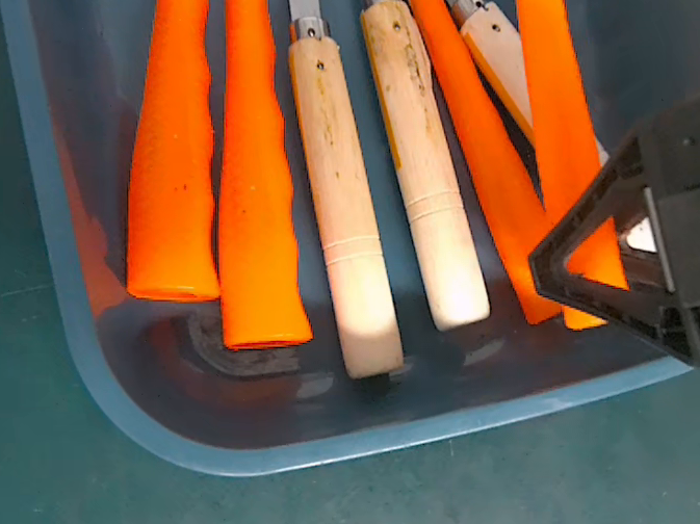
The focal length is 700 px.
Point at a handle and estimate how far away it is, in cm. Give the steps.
Position in the image: (338, 181)
Edge pixels: (309, 38), (377, 375)
Size in the image = sqrt((377 - 309)**2 + (375 - 38)**2) = 344 px
Real size ~ 12.9 cm
Distance from the camera = focal length * real size / size in the image = 700 * 12.9 / 344 = 26.2 cm
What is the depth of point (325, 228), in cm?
27.9
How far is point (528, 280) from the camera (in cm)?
30.5
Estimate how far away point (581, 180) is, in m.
0.259
